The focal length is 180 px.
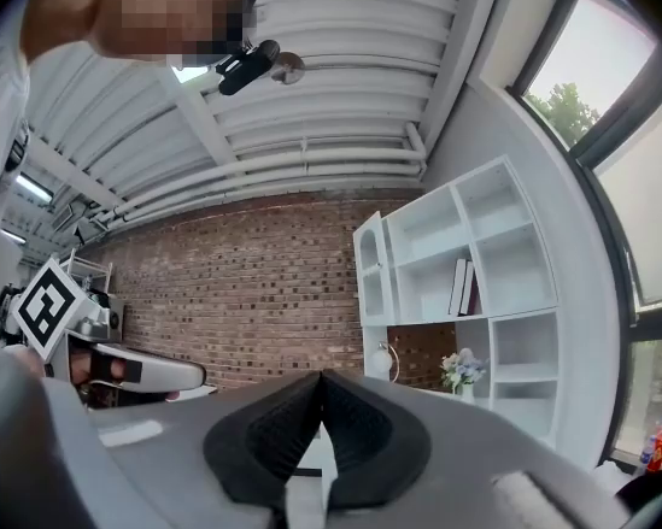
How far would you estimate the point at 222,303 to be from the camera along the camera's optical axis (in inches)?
55.50

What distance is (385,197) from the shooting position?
67.91 inches

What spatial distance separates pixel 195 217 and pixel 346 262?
1.723 meters

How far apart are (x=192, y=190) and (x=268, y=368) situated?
1813 millimetres

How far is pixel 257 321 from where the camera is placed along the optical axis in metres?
1.362

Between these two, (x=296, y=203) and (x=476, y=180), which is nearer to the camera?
(x=476, y=180)

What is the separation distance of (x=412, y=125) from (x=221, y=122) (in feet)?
5.713

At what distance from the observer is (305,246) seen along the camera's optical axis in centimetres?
155.8

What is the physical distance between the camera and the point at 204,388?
1.059m

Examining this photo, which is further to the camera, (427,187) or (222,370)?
(427,187)

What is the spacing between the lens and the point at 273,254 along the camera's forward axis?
154.0 centimetres

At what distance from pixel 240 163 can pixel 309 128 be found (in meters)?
0.709

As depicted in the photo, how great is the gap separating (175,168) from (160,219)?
2.257ft

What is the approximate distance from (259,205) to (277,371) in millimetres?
1547

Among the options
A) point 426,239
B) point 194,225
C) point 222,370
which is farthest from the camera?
point 194,225

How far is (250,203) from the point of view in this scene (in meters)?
1.735

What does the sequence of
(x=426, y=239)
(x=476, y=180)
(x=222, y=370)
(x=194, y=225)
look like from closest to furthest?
(x=476, y=180)
(x=426, y=239)
(x=222, y=370)
(x=194, y=225)

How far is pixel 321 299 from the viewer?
1.413 m

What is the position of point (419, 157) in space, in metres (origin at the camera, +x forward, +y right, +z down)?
(1.317, 0.724, -0.883)

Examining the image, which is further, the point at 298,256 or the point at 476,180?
the point at 298,256

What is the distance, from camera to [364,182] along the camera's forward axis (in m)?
1.739

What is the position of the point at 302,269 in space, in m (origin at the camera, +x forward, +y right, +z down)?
(1.493, -0.240, 0.039)

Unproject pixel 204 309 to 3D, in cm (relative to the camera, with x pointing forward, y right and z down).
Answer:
(139.2, -114.2, 39.3)
